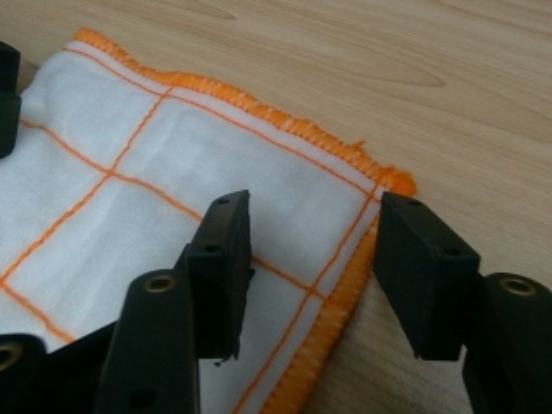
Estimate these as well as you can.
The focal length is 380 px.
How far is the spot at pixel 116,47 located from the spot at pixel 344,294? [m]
~0.127 m.
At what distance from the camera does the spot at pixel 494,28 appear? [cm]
~16.1 cm.
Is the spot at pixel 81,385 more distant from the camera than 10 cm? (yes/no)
No.
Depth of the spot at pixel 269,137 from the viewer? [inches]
~4.9 in.
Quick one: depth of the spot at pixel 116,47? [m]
~0.147 m.
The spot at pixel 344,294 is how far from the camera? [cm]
~10.5 cm.
